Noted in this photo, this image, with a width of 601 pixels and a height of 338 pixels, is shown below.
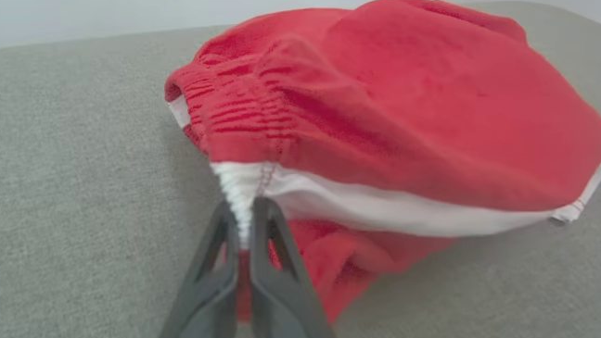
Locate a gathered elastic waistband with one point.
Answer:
[239, 106]

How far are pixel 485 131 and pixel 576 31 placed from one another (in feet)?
1.408

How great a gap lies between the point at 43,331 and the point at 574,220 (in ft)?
0.881

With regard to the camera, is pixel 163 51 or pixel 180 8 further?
pixel 180 8

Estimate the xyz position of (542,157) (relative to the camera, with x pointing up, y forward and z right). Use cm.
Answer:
(0.5, 22.4, 11.1)

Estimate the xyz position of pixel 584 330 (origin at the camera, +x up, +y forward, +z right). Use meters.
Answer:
(-0.071, 0.206, 0.124)

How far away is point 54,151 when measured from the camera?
218mm

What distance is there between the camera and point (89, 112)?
0.828ft

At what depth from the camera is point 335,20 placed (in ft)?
0.898

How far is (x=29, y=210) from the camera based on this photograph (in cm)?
18.5

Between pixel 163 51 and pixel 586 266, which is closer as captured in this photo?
pixel 586 266

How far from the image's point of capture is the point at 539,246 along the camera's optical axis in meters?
0.239

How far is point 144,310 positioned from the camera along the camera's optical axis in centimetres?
16.2

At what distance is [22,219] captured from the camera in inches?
7.13

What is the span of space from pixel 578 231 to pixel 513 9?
446mm

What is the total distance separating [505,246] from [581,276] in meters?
0.038

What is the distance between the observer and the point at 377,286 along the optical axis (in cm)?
19.7

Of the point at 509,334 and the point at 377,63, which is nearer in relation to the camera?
the point at 509,334
